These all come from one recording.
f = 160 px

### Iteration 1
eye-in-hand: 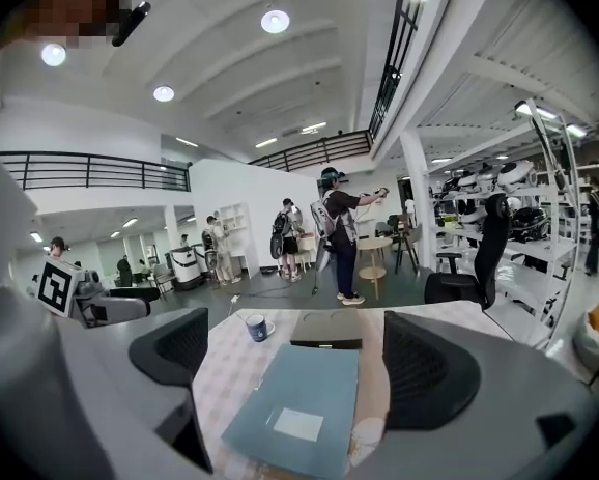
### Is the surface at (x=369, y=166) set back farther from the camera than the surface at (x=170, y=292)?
yes

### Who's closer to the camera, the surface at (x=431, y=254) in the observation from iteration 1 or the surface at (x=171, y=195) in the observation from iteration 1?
I'd say the surface at (x=431, y=254) in the observation from iteration 1.


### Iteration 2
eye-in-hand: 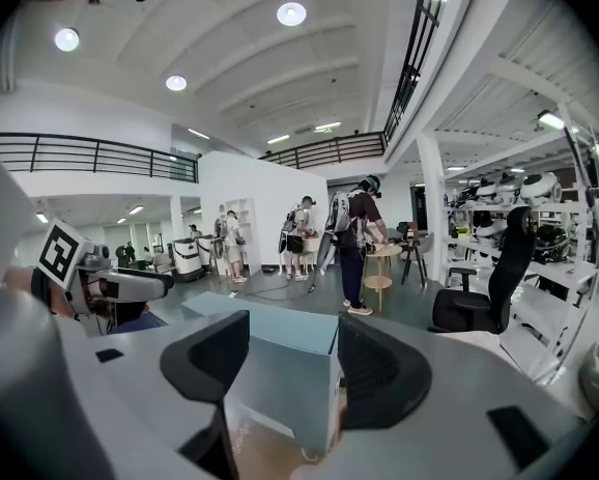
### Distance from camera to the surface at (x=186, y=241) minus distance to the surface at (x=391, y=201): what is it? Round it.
Just about -1.7 m.

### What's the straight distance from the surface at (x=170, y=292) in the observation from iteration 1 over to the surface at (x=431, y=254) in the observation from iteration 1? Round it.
I'd say 5.6 m.

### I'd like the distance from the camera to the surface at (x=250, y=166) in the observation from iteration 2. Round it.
I'd say 3.6 m.

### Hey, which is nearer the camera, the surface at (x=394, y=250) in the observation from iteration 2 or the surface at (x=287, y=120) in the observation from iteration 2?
the surface at (x=394, y=250) in the observation from iteration 2

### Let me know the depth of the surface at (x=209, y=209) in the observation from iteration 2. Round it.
I'd estimate 4.3 m.

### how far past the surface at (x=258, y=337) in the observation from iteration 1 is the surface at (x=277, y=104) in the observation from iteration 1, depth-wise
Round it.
The surface at (x=277, y=104) in the observation from iteration 1 is farther by 4.5 m.

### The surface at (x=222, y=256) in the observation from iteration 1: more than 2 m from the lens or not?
yes

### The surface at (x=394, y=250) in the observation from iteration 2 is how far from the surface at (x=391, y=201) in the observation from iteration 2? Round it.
They're about 4.3 m apart.

